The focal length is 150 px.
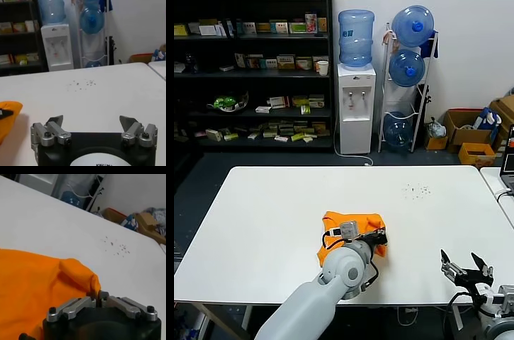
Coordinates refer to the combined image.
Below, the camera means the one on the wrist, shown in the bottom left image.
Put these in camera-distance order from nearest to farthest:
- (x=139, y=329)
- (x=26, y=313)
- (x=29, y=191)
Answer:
1. (x=139, y=329)
2. (x=26, y=313)
3. (x=29, y=191)

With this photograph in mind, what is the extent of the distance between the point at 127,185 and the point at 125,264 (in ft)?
5.95

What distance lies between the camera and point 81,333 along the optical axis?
0.14 metres

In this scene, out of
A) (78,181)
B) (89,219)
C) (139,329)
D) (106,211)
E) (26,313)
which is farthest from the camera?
(106,211)

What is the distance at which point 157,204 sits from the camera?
218.2 cm

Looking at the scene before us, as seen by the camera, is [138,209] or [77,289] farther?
[138,209]

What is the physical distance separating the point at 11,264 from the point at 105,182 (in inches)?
74.58

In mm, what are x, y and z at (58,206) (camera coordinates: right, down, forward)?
(-80, -164, 483)

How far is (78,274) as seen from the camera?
0.844 feet

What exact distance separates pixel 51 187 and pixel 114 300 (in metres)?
1.48

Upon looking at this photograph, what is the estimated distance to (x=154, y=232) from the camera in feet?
6.90

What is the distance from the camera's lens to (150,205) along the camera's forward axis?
2.18m

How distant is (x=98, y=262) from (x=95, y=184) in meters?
1.59

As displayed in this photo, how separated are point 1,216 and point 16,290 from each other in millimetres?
181

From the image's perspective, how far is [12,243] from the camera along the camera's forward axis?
0.977 ft

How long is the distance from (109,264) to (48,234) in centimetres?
18.2

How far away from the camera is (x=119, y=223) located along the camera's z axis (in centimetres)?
220.3

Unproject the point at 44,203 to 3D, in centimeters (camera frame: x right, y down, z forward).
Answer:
(-11.5, -16.1, 45.4)

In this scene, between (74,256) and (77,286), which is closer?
(77,286)

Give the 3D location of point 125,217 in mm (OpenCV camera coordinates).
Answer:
(641, -585, 2174)

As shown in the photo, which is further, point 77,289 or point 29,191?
point 29,191

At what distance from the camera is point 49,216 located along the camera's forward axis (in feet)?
1.38

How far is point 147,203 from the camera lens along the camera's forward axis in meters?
2.16
